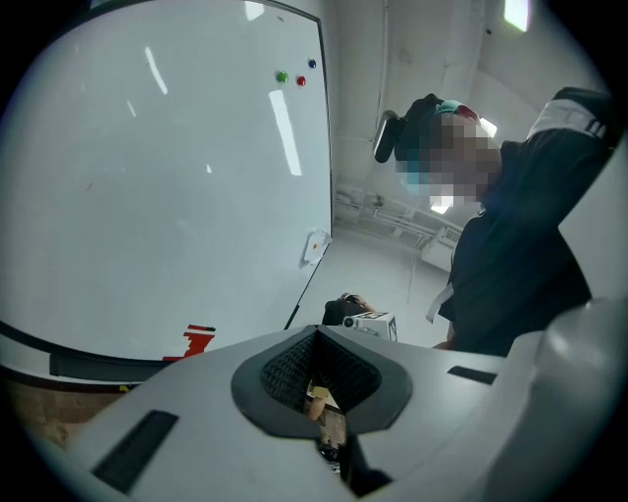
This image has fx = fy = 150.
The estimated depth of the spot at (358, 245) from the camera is 9.2 feet.
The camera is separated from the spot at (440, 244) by 6.4 feet.
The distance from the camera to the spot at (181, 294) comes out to 0.7 feet.
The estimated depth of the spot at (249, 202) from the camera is 1.0 feet.
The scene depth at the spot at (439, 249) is 6.6 feet.
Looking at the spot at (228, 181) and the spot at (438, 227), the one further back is the spot at (438, 227).
